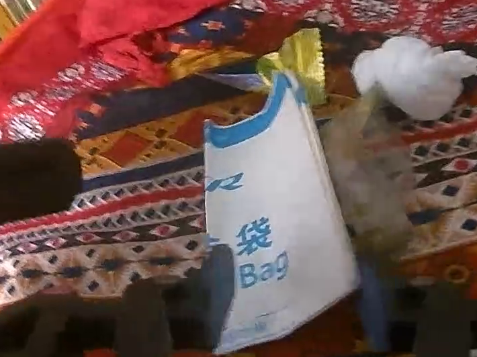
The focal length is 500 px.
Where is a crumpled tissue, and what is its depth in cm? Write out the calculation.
Pixel: (409, 78)
Edges: (404, 112), (424, 41)
Size in pixels = √((424 − 404)² + (112 − 41)²) = 74 px
True size ≈ 3.1 cm
Depth = focal length × true size / size in pixels = 500 × 3.1 / 74 = 20.9 cm
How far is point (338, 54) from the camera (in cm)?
25.7
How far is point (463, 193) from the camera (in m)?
0.176
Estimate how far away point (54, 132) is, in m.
0.295
